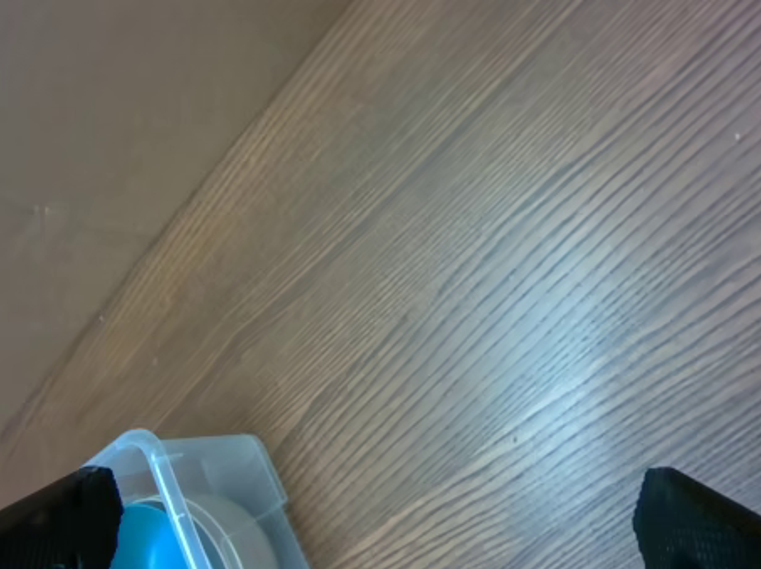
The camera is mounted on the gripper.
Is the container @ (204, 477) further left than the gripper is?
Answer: yes
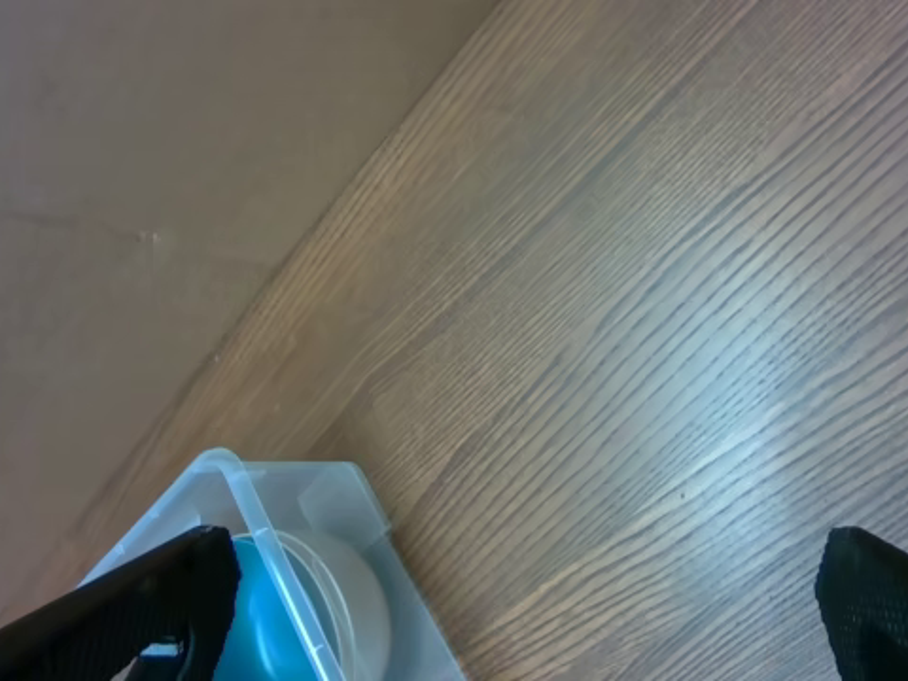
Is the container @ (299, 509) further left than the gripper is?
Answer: yes
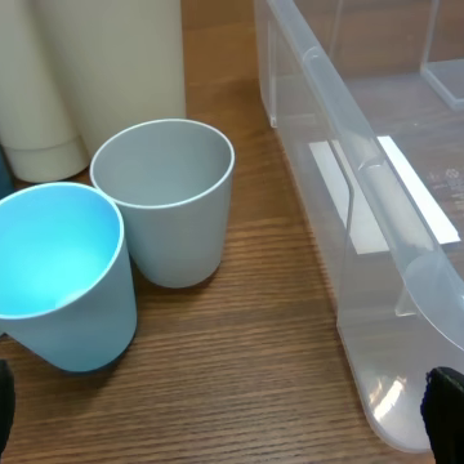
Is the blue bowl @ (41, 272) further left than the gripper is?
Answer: yes
